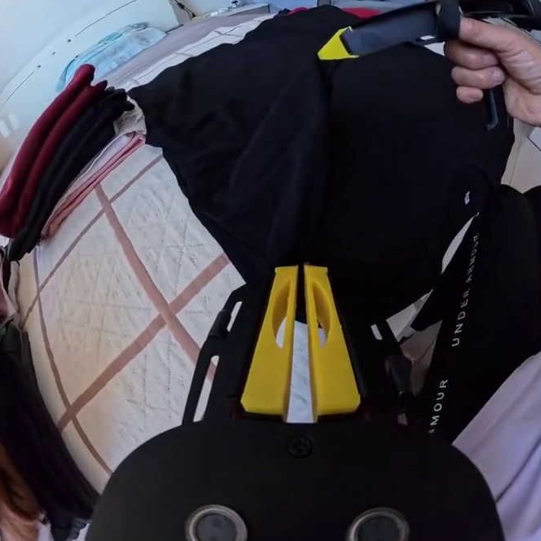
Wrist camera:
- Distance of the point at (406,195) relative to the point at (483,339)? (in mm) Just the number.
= 207
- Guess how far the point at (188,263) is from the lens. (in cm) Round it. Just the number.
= 21
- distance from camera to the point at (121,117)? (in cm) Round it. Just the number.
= 29
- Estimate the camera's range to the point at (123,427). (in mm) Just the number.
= 164
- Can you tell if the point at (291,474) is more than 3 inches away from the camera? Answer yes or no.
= no
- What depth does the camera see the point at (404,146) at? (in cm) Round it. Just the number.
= 21
